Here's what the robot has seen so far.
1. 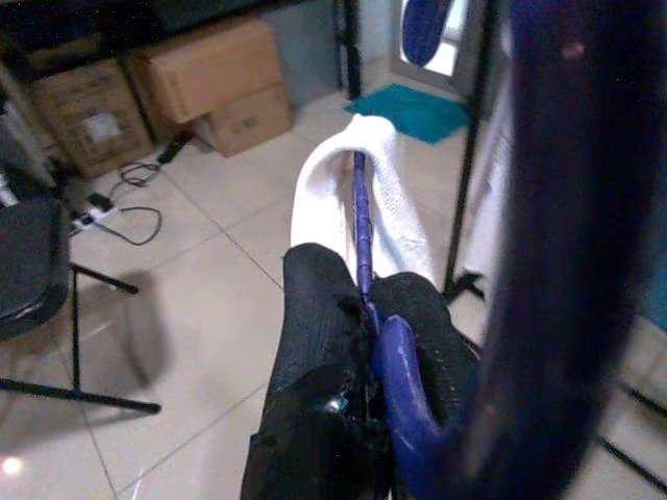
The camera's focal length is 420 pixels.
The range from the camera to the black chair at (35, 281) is 76 cm.
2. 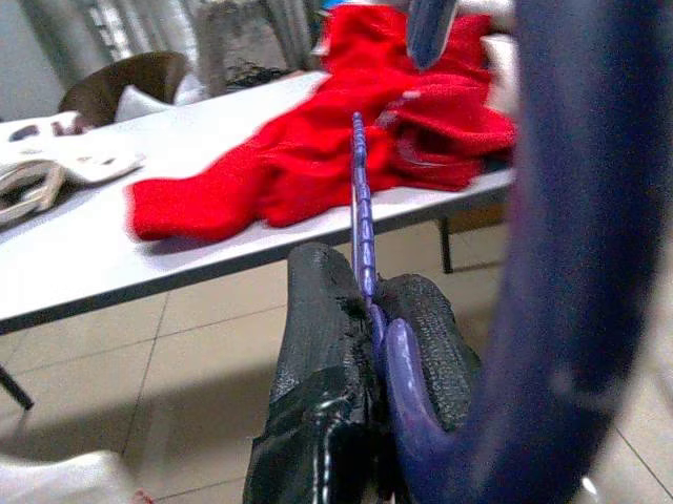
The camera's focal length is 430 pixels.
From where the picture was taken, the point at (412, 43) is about 11 cm away.
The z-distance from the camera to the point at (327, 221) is 35 cm.
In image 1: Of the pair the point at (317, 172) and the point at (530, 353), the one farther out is the point at (317, 172).
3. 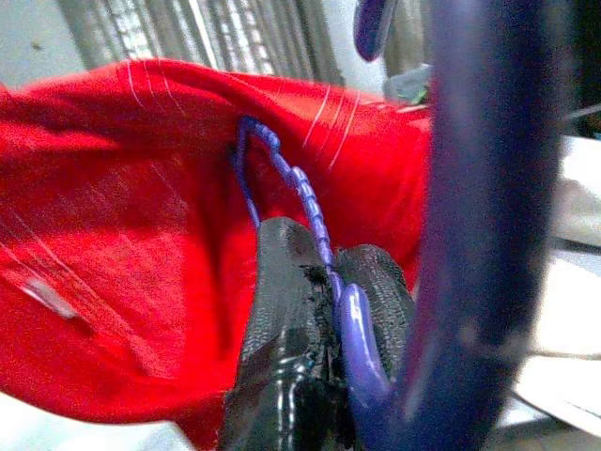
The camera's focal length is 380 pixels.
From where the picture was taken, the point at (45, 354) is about 21 cm away.
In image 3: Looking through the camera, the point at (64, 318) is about 22 cm away.
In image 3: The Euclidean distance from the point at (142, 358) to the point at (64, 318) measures 5 cm.
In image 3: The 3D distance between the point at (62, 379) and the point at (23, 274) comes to 6 cm.
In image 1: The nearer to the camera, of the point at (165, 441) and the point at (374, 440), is the point at (374, 440).
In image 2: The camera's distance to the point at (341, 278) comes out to 8 cm.
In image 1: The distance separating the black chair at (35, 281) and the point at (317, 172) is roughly 83 cm.
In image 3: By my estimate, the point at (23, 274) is 22 cm from the camera.
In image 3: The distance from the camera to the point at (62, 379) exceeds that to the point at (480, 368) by 15 cm.
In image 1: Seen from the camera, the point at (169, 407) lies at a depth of 95 cm.
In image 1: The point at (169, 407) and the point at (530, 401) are 104 cm apart.
